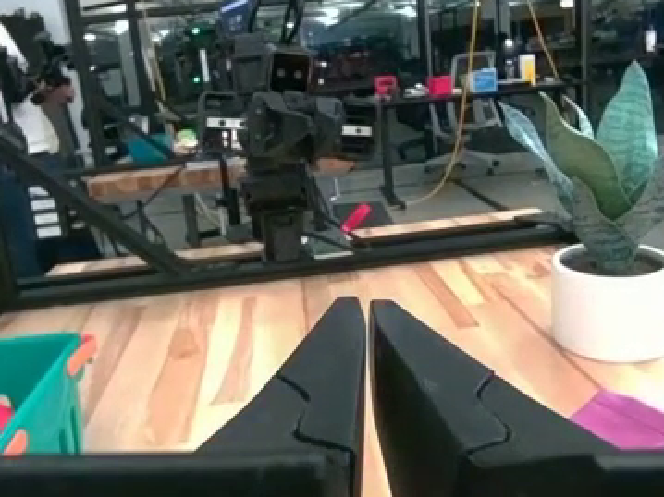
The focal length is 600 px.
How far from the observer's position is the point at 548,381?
0.477 meters

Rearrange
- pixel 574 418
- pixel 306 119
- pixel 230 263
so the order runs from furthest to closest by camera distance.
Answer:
pixel 230 263 → pixel 306 119 → pixel 574 418

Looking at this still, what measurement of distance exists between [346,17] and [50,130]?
288.1 centimetres

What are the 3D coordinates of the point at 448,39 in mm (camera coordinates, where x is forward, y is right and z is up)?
(4524, 884, 1592)

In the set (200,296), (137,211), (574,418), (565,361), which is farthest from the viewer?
(137,211)

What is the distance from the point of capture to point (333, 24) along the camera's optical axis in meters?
4.521

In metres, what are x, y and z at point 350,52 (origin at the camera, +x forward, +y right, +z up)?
(4.556, 0.139, 1.504)

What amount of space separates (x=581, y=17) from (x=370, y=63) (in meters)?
1.590

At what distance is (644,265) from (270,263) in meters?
0.423

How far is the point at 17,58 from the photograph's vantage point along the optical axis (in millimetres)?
1934

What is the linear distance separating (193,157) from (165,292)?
111.8 centimetres

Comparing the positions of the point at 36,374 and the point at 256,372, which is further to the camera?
the point at 256,372

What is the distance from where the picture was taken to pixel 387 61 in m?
4.550

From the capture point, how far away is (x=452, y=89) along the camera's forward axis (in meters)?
4.045

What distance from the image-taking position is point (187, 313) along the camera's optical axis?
0.684 meters

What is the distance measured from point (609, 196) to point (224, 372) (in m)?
0.354

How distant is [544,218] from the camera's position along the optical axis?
0.832 meters

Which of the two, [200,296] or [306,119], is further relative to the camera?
[200,296]

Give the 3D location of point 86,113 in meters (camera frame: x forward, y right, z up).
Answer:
(2.255, -0.939, 0.515)

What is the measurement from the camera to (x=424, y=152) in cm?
454.4

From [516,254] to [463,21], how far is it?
13.720 feet

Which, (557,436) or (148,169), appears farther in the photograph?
(148,169)

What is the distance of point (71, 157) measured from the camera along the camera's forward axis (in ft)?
7.494
